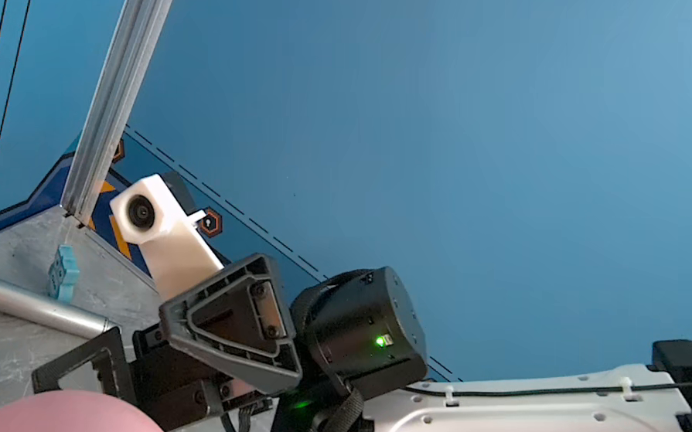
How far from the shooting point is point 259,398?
28.5cm

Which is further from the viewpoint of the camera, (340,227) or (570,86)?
(340,227)

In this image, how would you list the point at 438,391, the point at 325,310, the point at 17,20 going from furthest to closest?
the point at 17,20 > the point at 438,391 > the point at 325,310

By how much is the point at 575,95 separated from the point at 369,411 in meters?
0.428

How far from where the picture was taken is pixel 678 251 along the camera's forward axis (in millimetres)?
684

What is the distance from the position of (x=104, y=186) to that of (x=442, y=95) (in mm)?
520

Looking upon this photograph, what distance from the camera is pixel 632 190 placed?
26.56 inches

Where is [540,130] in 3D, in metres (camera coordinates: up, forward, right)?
(0.083, 0.673, 0.199)

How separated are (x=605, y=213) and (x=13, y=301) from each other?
2.232ft

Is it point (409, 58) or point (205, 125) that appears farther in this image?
point (205, 125)

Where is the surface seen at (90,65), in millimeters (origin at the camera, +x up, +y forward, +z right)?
(199, 675, -351)

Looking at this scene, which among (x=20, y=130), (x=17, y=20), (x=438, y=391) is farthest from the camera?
(x=20, y=130)

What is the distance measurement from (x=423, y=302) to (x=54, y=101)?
1.836ft

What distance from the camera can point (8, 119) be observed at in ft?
1.855

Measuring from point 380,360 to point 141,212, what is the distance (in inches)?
6.87

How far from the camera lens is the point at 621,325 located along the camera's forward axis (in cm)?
71.5

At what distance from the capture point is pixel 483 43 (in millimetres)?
659

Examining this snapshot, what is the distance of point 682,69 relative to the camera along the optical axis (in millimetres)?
637

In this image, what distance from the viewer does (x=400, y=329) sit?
0.333 meters

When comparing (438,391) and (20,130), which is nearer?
(438,391)

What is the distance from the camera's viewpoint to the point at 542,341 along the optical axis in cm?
73.6

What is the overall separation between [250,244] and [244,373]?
557mm

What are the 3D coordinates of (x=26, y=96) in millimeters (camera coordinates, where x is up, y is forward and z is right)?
(144, 580, -390)
